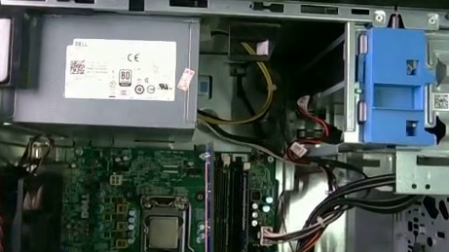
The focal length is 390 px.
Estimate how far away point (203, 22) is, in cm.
28.2
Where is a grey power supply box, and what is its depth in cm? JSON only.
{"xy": [108, 70], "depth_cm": 27.3}
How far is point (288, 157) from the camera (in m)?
0.397
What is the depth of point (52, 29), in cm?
27.3
